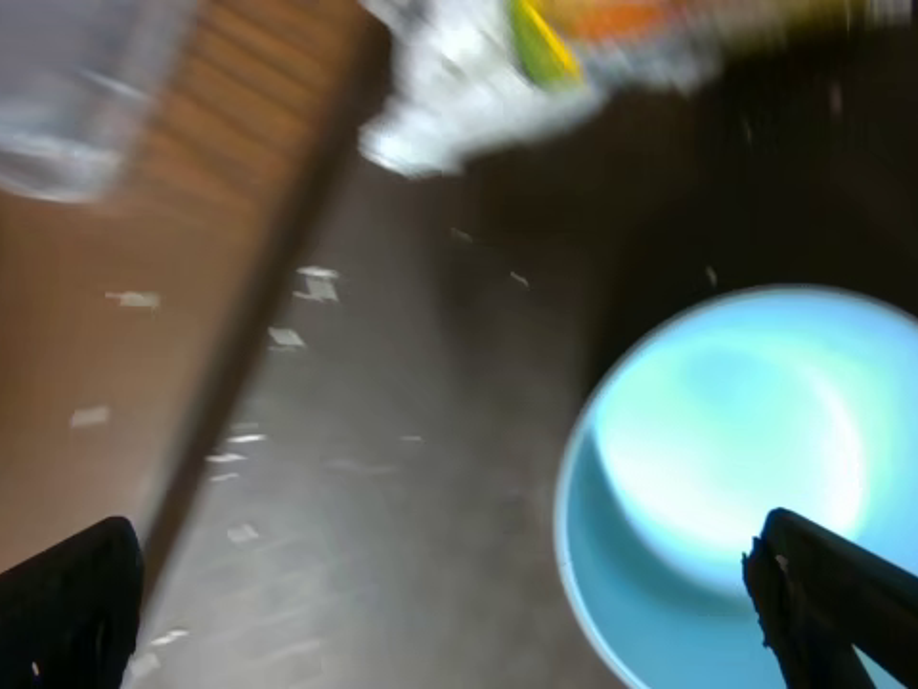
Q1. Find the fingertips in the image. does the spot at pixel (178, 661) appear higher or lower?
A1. Lower

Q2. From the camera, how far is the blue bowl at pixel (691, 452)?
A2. 21.1cm

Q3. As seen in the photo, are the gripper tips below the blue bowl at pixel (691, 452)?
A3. Yes

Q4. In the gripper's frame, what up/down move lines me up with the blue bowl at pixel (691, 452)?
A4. 5.1cm down

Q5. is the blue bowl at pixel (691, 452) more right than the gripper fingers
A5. Yes

